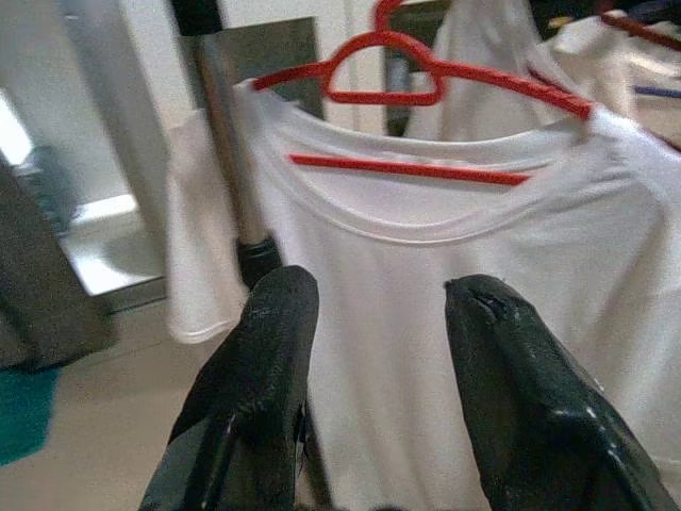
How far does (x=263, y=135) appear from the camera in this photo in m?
0.30

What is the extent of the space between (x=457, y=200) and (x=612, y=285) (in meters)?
0.11

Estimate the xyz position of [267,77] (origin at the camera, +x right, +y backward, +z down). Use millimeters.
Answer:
(-51, -281, -114)

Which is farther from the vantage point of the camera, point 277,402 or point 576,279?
point 576,279

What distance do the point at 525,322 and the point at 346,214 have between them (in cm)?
24.0

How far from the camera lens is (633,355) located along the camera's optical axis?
0.918 feet

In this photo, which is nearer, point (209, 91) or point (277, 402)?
point (277, 402)

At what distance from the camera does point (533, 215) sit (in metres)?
0.26

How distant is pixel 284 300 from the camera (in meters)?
0.08

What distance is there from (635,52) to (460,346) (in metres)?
0.44

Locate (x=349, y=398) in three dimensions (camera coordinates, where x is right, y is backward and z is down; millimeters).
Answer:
(3, -434, 145)

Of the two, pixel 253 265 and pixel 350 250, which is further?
pixel 350 250

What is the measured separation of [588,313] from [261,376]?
0.28 metres

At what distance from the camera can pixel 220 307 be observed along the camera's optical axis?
410 mm

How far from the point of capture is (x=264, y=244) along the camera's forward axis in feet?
0.82

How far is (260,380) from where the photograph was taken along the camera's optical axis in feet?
0.21

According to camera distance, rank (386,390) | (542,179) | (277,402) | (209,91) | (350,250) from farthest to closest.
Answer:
(386,390)
(350,250)
(542,179)
(209,91)
(277,402)

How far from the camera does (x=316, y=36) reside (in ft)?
2.61

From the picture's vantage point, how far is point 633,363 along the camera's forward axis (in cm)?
28.2

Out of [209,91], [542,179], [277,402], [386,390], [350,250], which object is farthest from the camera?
[386,390]

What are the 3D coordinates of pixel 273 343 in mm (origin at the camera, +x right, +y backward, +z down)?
(-12, -70, 15)

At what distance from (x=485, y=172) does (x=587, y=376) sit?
0.697ft

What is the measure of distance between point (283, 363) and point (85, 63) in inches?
48.22
